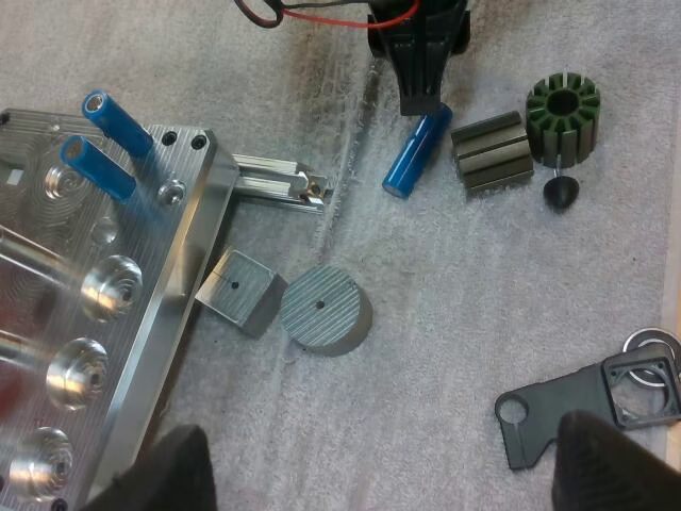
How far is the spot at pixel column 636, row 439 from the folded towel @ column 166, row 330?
not in the image
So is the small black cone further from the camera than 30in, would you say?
no
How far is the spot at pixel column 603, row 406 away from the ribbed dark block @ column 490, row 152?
about 6.0in
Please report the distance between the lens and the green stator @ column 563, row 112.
about 14.6in
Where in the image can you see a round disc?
column 325, row 309
